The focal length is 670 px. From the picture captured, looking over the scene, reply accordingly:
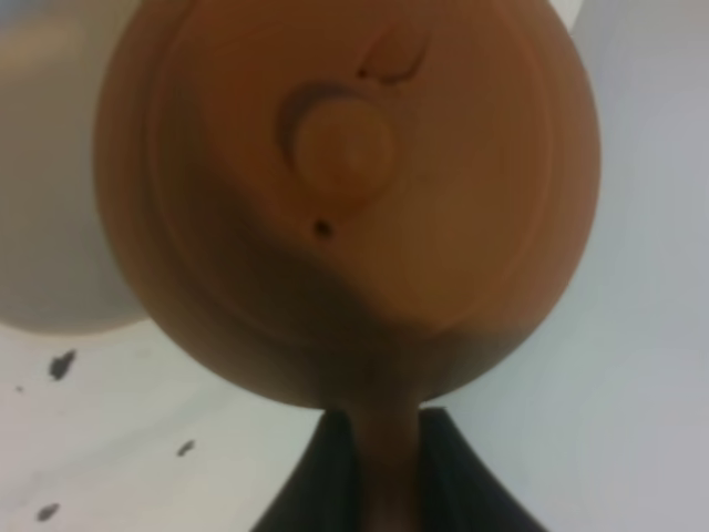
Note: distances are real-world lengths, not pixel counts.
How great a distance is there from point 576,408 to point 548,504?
0.267 ft

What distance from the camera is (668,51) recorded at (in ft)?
1.267

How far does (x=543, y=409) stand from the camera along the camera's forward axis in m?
0.477

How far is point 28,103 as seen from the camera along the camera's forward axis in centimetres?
16.7

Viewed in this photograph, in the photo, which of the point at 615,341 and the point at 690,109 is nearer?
the point at 690,109

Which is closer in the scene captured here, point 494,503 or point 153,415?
point 494,503

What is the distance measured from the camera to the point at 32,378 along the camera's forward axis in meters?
0.216

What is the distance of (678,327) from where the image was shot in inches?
16.96

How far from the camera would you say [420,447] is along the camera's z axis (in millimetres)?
102

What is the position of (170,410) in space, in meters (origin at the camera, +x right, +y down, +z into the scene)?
(-0.076, 0.058, 0.275)

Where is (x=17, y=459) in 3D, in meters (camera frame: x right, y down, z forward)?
(-0.114, 0.064, 0.228)

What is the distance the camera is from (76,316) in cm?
21.4

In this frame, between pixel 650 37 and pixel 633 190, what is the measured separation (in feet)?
0.290

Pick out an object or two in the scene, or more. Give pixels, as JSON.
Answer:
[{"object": "knobbed lid", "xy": [345, 150]}]

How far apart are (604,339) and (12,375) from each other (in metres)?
0.362

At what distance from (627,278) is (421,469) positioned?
0.371 meters

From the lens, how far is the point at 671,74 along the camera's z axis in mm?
390

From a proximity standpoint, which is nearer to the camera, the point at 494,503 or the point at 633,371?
the point at 494,503
